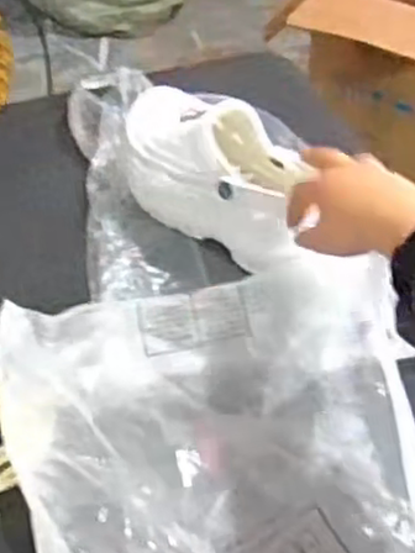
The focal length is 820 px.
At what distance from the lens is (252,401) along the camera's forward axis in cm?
60.6

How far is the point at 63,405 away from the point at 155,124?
0.275 m

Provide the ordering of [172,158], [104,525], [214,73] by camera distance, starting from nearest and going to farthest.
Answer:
[104,525]
[172,158]
[214,73]

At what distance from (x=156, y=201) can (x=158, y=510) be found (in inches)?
12.41

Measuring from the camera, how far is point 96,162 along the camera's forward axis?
82.4 cm

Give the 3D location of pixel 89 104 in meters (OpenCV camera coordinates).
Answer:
(-0.117, -0.171, 0.847)

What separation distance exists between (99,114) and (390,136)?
79.1cm

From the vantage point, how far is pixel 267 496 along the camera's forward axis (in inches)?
22.04

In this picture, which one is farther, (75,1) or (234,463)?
(75,1)

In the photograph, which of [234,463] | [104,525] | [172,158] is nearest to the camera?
[104,525]

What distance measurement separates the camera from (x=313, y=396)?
2.023ft

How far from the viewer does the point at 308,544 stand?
19.73 inches

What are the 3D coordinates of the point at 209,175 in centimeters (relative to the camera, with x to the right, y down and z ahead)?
(0.2, -8.4, 70.0)

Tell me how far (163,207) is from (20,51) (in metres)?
2.179

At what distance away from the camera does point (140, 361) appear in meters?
0.641

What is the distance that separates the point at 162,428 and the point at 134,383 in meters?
0.048

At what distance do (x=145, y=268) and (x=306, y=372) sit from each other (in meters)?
0.179

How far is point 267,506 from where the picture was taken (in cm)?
55.3

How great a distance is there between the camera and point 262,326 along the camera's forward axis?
664 millimetres

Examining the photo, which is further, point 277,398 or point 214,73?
point 214,73

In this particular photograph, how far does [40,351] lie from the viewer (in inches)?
25.41

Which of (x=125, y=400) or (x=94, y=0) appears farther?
(x=94, y=0)

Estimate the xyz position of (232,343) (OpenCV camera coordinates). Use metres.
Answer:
(0.019, 0.051, 0.618)
